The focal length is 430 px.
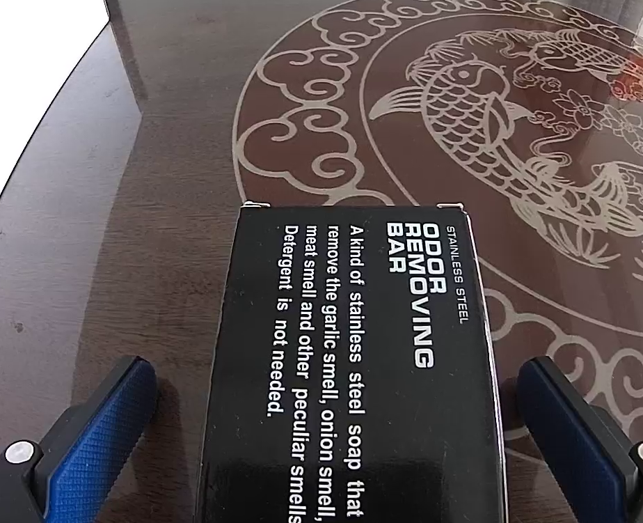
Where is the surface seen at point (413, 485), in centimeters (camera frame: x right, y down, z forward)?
(1.6, 4.0, 6.8)

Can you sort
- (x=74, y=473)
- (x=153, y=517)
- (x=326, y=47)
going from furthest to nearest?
(x=326, y=47), (x=153, y=517), (x=74, y=473)

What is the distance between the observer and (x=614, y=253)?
131 millimetres

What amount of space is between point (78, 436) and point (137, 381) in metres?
0.029

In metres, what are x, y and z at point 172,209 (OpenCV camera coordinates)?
(-0.054, -0.018, 0.148)

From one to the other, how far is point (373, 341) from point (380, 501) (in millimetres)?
32

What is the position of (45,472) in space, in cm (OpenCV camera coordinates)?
(-5.1, 4.0, 6.0)

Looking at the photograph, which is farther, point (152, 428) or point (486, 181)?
point (486, 181)

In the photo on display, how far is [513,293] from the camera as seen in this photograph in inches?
4.90

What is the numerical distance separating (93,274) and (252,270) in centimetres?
7.6

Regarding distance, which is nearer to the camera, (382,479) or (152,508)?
(382,479)

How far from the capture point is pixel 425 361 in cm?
8.1

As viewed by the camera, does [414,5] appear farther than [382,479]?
Yes

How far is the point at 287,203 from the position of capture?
0.146 m

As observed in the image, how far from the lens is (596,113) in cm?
17.6

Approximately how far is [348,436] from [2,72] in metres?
0.214

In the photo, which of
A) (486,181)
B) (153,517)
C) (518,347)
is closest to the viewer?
(153,517)

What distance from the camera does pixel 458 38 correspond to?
8.26 inches

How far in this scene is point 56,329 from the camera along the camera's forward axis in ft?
0.405

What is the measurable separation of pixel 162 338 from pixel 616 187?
0.182 m

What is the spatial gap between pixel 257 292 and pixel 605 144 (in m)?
0.173

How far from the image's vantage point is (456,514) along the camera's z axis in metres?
0.065

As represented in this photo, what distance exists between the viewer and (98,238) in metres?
0.143
